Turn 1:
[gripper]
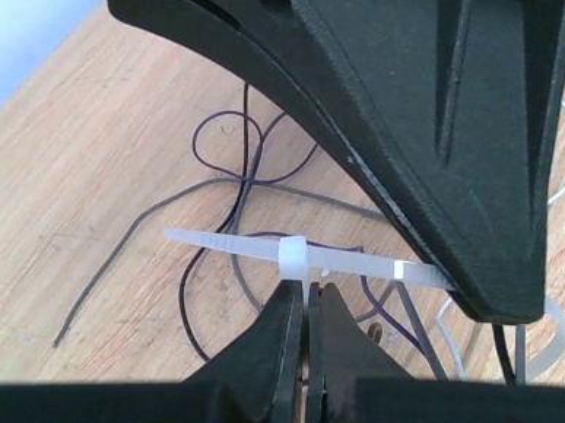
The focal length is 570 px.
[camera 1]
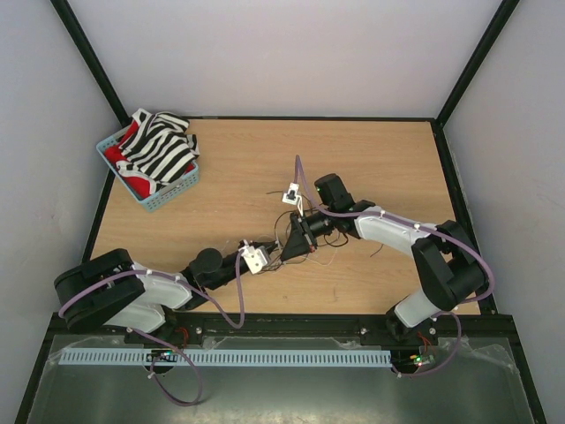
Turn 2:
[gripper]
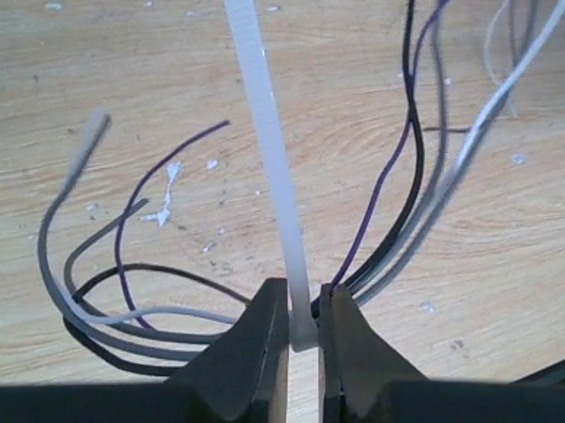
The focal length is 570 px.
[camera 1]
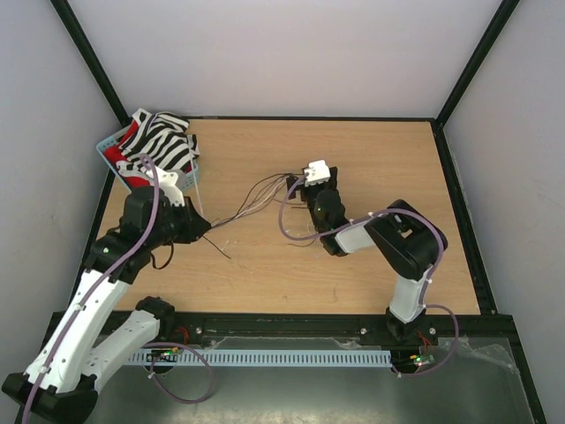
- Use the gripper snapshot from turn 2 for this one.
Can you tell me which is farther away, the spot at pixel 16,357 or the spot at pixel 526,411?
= spot at pixel 16,357
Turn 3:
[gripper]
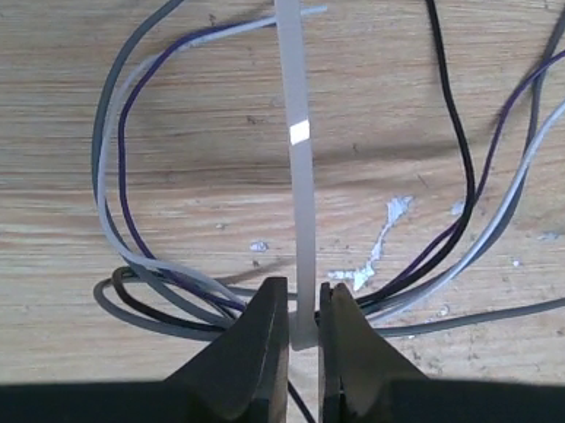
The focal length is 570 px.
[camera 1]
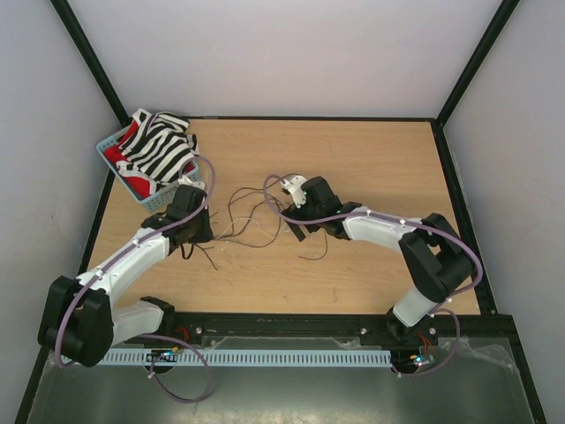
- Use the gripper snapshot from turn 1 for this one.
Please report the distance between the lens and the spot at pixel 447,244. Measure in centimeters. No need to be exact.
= 11
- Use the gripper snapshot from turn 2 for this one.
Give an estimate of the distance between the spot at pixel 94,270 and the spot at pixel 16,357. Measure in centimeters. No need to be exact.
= 6
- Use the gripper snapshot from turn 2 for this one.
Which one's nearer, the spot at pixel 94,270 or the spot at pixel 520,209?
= spot at pixel 94,270
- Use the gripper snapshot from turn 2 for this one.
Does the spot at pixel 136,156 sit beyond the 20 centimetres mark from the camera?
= yes
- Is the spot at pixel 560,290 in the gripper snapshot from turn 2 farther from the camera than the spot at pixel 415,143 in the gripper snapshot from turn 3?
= yes
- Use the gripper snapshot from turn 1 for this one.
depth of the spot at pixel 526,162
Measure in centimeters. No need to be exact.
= 12
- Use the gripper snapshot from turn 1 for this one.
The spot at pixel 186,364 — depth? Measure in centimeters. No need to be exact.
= 30
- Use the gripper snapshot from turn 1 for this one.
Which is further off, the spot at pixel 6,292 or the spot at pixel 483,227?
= spot at pixel 6,292
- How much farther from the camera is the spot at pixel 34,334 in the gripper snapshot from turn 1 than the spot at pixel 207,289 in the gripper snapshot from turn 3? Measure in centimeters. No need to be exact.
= 17
